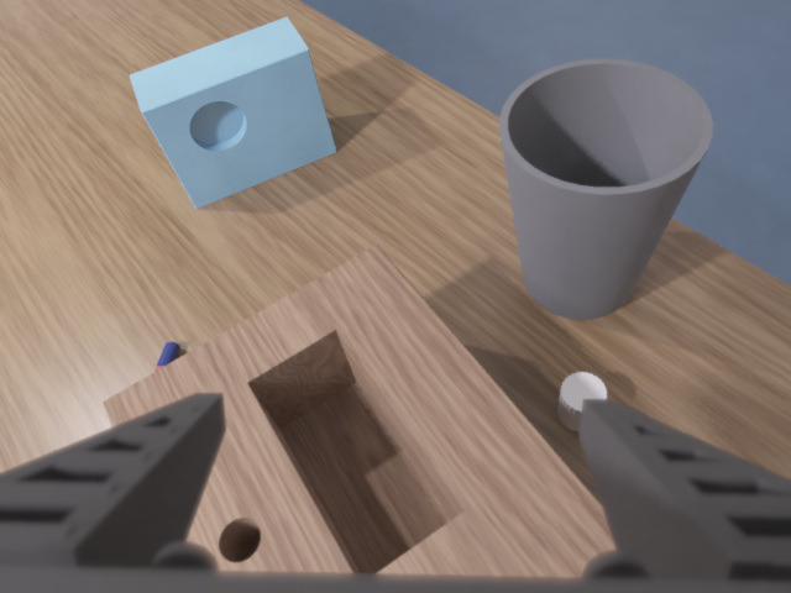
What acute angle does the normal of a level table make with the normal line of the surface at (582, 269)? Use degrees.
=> 83 deg
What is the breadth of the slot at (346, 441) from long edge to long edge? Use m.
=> 0.034 metres
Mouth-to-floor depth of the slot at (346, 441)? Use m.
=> 0.038 metres
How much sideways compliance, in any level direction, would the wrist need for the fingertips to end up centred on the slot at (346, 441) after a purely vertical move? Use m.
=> 0.042 metres
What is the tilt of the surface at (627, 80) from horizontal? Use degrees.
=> 83 deg
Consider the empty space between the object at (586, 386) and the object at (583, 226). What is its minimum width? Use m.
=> 0.033 metres
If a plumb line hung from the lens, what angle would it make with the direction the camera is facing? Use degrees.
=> 36 deg
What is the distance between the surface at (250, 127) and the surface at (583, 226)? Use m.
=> 0.187 metres
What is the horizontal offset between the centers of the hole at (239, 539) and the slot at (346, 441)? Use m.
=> 0.041 metres
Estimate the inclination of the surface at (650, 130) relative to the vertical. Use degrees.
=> 7 deg
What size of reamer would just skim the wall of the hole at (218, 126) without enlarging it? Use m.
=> 0.028 metres
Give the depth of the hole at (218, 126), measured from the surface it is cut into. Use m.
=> 0.006 metres
